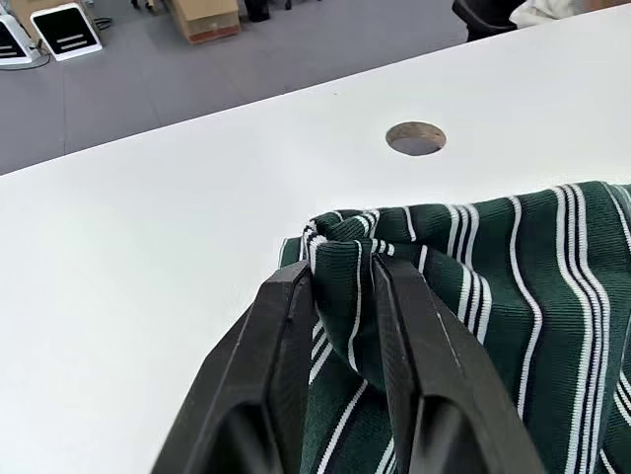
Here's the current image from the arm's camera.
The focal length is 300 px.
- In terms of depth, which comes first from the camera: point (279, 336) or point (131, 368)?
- Point (279, 336) is closer.
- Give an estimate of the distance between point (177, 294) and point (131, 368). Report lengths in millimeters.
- Best guess: 49 mm.
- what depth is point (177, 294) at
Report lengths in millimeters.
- About 198 mm from the camera.
